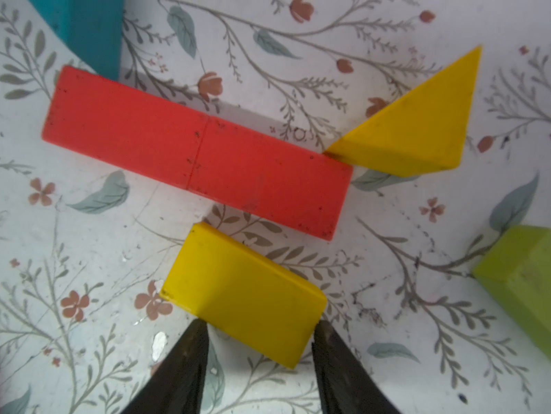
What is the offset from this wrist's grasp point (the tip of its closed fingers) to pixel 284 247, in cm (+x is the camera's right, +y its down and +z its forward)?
(1.0, -3.2, 1.1)

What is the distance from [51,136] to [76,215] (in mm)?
33

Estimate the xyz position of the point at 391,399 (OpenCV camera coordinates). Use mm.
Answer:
(53, 83, 112)

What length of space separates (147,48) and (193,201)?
0.223 feet

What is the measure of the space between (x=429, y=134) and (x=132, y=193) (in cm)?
11.9

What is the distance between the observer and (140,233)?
3.98 inches

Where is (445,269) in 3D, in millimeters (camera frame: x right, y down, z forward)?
(78, 27, 113)

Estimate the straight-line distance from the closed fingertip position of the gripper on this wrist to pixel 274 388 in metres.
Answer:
0.031

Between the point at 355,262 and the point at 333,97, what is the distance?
7.1cm

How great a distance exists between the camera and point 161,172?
0.285 feet

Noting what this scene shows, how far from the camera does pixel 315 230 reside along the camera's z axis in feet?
0.305

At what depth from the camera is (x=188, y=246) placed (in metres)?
0.090

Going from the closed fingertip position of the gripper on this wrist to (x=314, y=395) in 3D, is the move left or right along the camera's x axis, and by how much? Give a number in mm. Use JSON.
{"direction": "right", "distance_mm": 24}

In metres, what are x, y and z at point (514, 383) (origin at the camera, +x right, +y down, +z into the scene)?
(0.111, 0.077, 0.117)

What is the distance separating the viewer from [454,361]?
114 millimetres

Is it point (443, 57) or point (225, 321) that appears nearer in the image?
point (225, 321)

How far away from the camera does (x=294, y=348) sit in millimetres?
92

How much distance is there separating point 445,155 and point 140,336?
13.9cm

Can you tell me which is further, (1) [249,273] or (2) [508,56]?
(2) [508,56]

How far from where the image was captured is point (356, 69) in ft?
0.357

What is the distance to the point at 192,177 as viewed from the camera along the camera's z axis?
8.8cm

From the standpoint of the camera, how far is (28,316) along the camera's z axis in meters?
0.097

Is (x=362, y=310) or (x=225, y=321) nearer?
(x=225, y=321)

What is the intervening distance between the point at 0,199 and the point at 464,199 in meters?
0.212

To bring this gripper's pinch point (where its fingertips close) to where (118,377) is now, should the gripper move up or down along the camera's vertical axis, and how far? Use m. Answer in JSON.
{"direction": "down", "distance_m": 0.023}
